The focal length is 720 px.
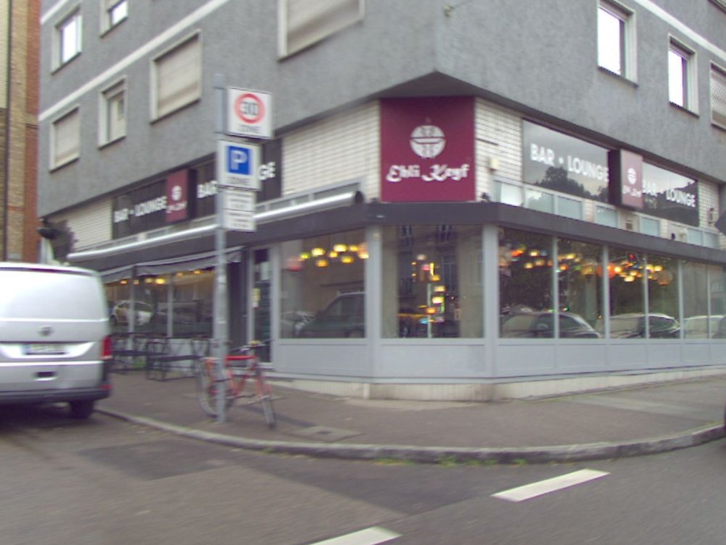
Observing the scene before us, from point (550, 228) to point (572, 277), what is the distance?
1850mm

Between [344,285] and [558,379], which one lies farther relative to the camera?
[344,285]

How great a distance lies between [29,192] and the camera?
82.0 feet

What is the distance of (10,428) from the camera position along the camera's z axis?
821 cm

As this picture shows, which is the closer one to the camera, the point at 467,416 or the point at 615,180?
the point at 467,416

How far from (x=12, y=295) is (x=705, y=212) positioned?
562 inches

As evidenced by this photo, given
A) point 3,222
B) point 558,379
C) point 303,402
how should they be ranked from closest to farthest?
point 303,402, point 558,379, point 3,222

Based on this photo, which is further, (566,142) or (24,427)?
(566,142)

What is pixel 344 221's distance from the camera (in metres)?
10.5

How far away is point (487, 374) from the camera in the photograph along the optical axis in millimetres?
10185

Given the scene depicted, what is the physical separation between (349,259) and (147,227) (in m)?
7.08

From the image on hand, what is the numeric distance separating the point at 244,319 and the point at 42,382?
14.4 feet

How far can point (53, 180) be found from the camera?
19.5 metres

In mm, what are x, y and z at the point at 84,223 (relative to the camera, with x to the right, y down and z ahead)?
(-7306, -1231, 18446)

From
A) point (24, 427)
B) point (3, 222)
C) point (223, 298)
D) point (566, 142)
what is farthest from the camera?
point (3, 222)

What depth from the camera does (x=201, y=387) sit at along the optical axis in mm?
9070

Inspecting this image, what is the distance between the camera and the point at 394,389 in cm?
1019

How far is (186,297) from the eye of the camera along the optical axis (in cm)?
2192

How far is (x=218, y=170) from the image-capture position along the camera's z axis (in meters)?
8.87

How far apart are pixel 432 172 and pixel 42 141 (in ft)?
46.7

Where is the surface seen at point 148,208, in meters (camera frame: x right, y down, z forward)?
(-4.82, -1.38, 15.88)

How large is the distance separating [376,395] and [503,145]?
13.6ft

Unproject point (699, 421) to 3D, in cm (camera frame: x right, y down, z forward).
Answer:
(395, 170, 868)
